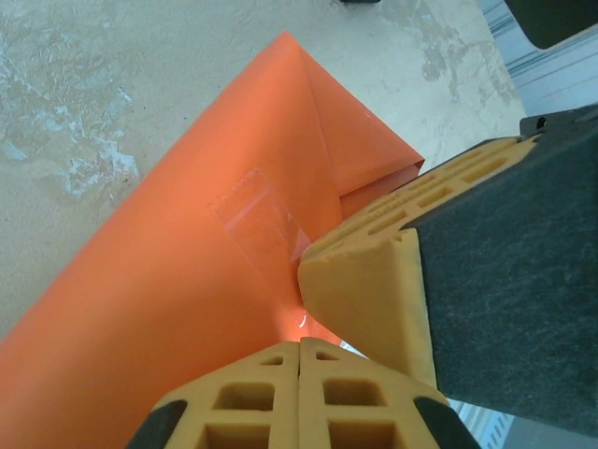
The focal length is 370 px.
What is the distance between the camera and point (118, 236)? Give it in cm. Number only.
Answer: 8.3
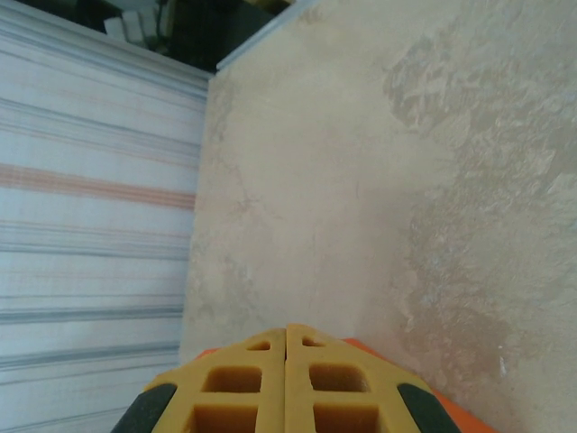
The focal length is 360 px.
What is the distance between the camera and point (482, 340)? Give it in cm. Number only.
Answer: 23.6
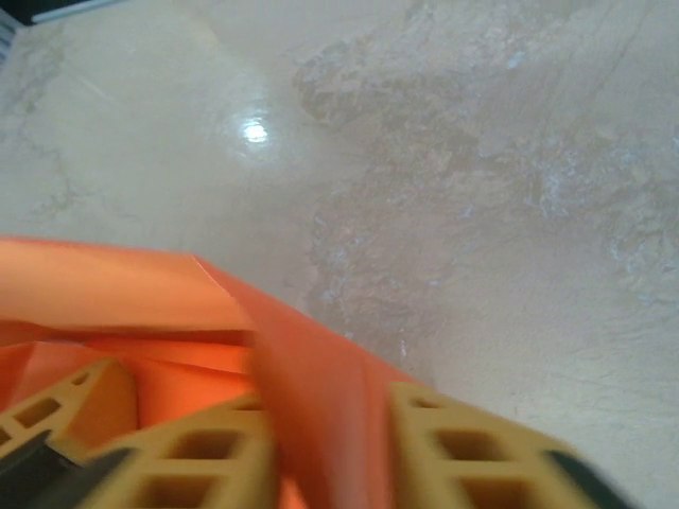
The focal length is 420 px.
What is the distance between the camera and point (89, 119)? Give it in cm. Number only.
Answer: 45.1
